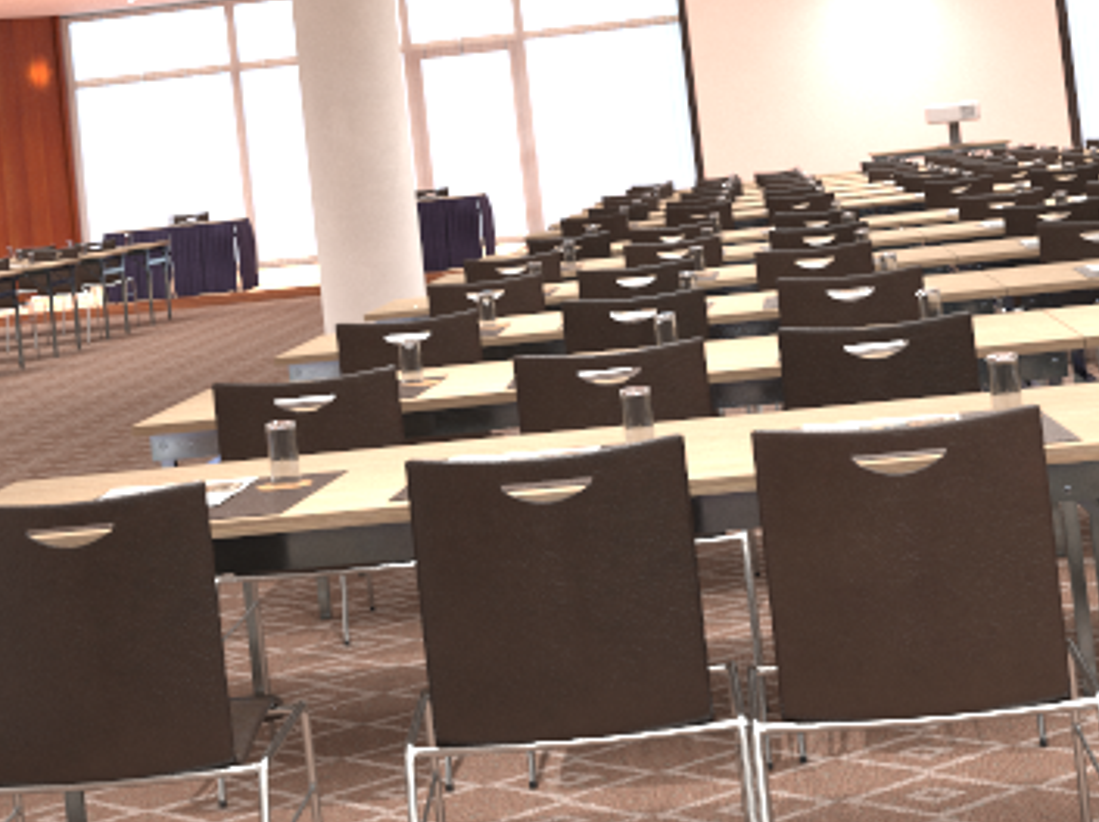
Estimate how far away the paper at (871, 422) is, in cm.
488.5
